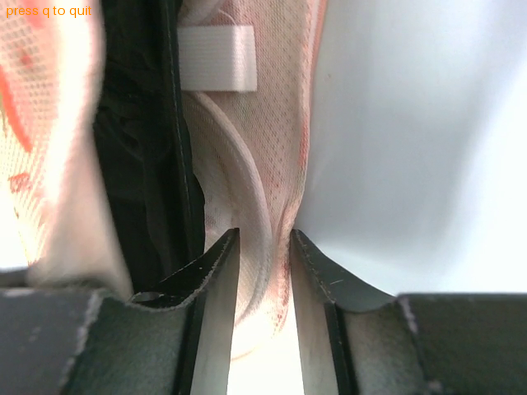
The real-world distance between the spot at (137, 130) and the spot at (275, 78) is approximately 5 cm.
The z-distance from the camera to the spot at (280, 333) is 17 cm.
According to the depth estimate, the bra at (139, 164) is 12 cm from the camera.
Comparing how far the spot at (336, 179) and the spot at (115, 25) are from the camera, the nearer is the spot at (115, 25).
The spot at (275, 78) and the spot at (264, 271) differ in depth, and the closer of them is the spot at (275, 78).
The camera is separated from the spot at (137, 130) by 11 cm.
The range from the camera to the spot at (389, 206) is 12 cm.
